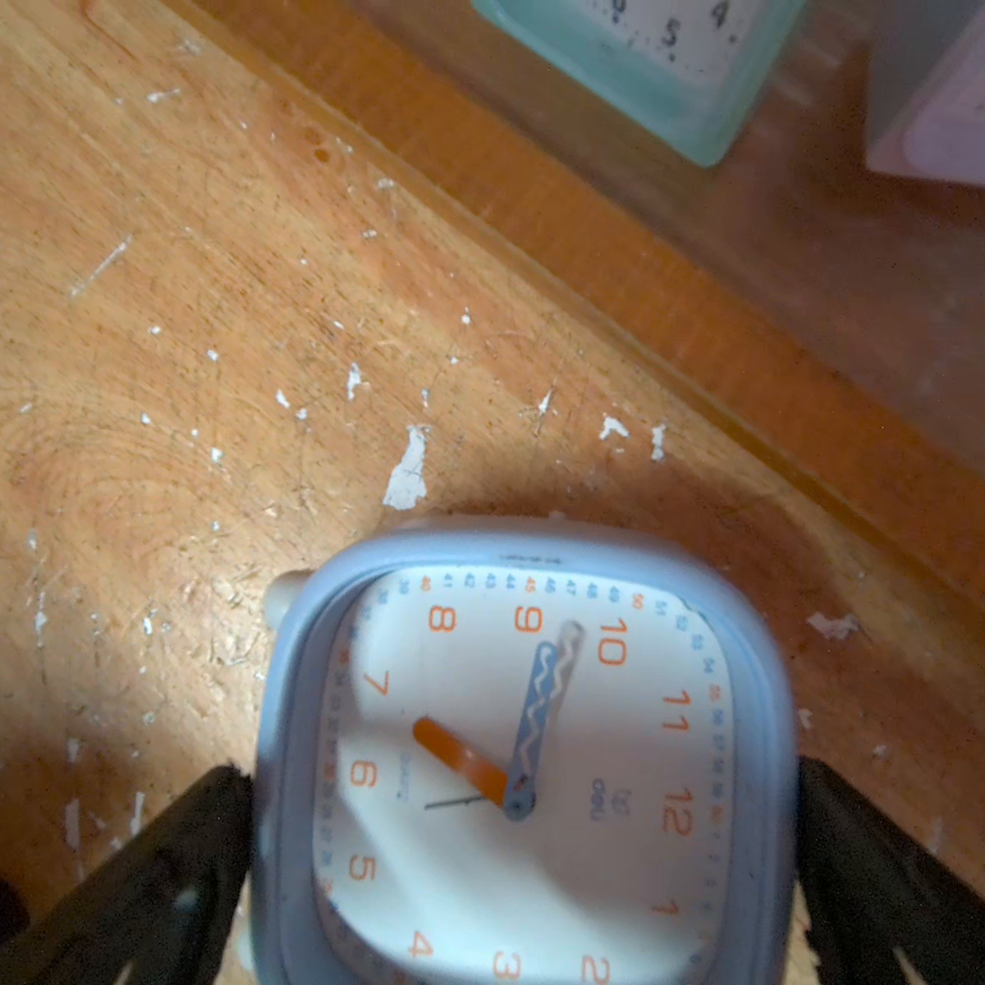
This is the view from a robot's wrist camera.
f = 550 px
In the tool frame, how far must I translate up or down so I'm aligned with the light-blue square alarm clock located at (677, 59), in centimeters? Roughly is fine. up 11 cm
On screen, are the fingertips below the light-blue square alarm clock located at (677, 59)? yes
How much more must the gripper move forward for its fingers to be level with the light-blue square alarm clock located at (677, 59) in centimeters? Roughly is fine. about 5 cm
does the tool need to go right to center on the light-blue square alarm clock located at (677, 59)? yes
